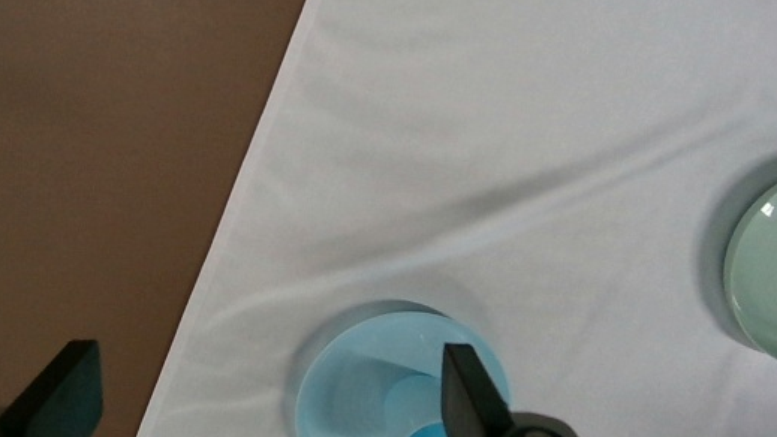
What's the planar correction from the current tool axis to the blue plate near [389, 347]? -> The alignment correction needed for the blue plate near [389, 347] in the gripper frame is 8.1cm to the right and 13.0cm down.
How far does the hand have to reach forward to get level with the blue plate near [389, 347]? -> Roughly 32.1cm ahead of the tips.
